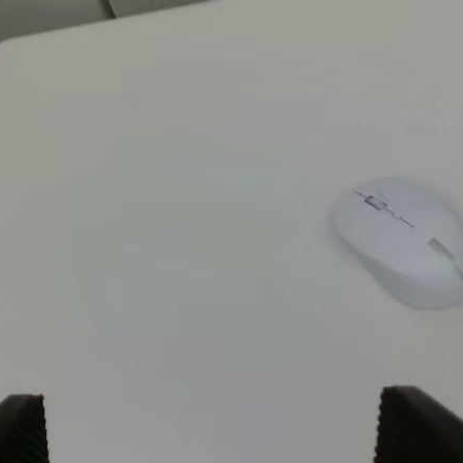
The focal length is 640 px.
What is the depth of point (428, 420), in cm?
10.3
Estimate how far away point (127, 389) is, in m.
0.419
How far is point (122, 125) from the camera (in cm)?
50.8
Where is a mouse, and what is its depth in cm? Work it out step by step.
Position in the image: (408, 242)
Opposite edges: (374, 276), (450, 207)
Size in the image = sqrt((450 - 374)^2 + (276 - 207)^2) = 103 px
True size ≈ 6.5 cm
Depth = focal length * true size / size in the image = 640 * 6.5 / 103 = 40.4 cm
